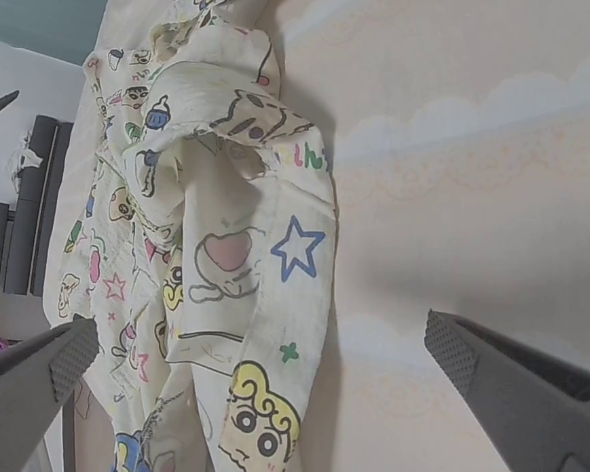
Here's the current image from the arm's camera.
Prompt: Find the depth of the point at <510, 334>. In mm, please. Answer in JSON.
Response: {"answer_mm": 97}

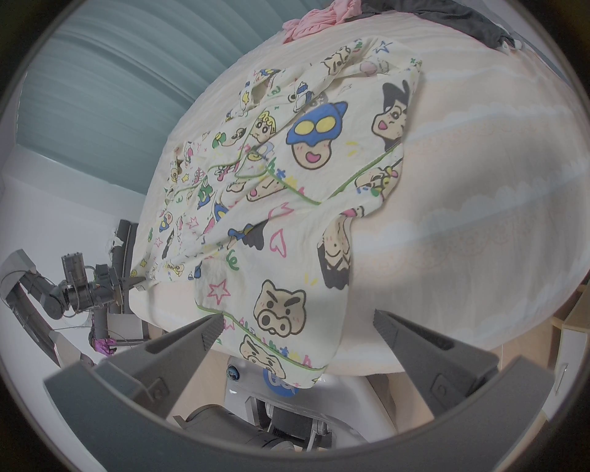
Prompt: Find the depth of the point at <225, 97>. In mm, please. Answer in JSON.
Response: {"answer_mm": 392}

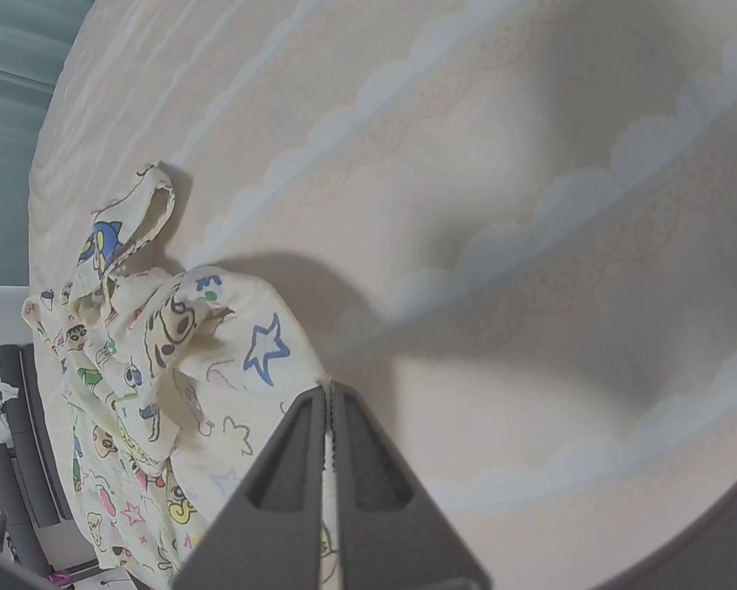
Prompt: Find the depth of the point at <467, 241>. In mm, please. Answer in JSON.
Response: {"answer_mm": 104}

